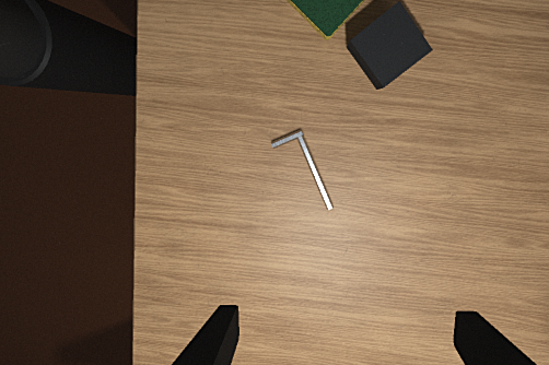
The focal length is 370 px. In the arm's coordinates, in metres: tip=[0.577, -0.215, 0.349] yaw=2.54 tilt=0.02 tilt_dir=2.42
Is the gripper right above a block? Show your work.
Block: pixel (388, 46)
Where the gripper would land: (318, 174)
Offset right in the image ≈ 0.058 m
Offset up in the image ≈ 0.116 m
Image right, in the arm's axes = (cos(yaw), sin(yaw)) = (cos(2.54), sin(2.54)) = (-0.824, 0.566)
Image up, in the arm's axes = (-sin(yaw), cos(yaw)) = (-0.566, -0.824)
Move = offset right × image right + offset up × image up = 0.058 × (-0.824, 0.566) + 0.116 × (-0.566, -0.824) = (-0.113, -0.063) m
New position = tip + move = (0.577, -0.215) + (-0.113, -0.063) = (0.464, -0.278) m
Distance to move = √((-0.113)² + (-0.063)²) = 0.129 m
Lined up (within 0.02 m)? 0.129 ≥ 0.02, so no
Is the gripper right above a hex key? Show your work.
Hex key: pixel (310, 162)
Where the gripper would land: (318, 174)
Offset right in the image ≈ -0.008 m
Offset up in the image ≈ 0.013 m
Image right, in the arm's axes = (cos(yaw), sin(yaw)) = (cos(2.54), sin(2.54)) = (-0.824, 0.566)
Image up, in the arm's axes = (-sin(yaw), cos(yaw)) = (-0.566, -0.824)
Move = offset right × image right + offset up × image up = -0.008 × (-0.824, 0.566) + 0.013 × (-0.566, -0.824) = (-0.001, -0.015) m
New position = tip + move = (0.577, -0.215) + (-0.001, -0.015) = (0.576, -0.230) m
Distance to move = √((-0.001)² + (-0.015)²) = 0.015 m
Lined up (within 0.02 m)? 0.015 < 0.02, so yes
